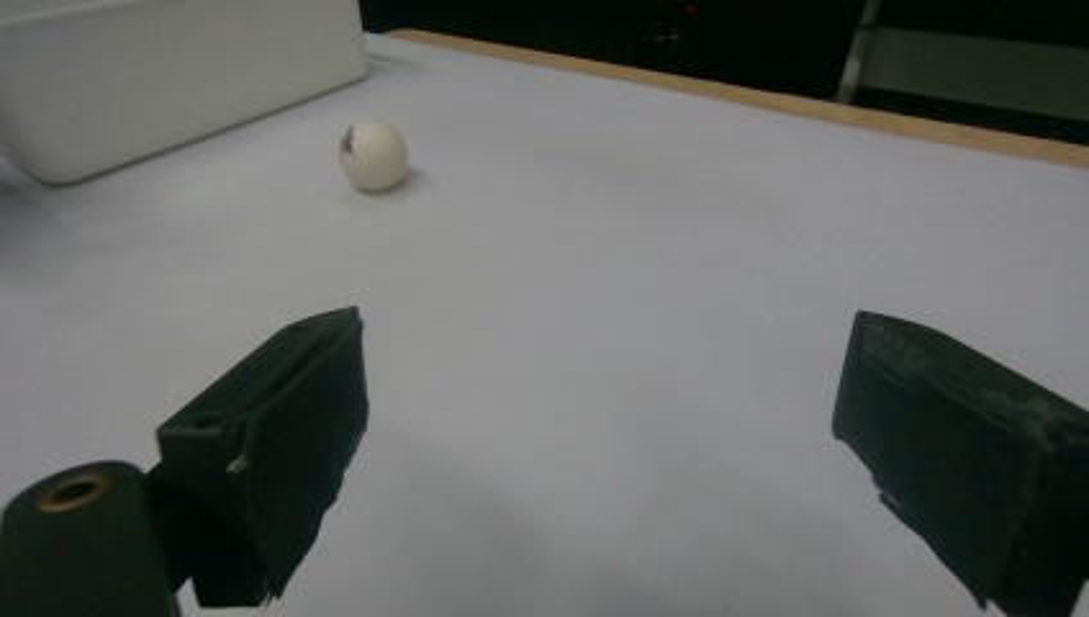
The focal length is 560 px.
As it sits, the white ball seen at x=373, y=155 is 1.5 inches tall.
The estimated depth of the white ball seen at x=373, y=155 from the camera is 12.4 inches.
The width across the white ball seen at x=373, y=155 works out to 1.5 inches.
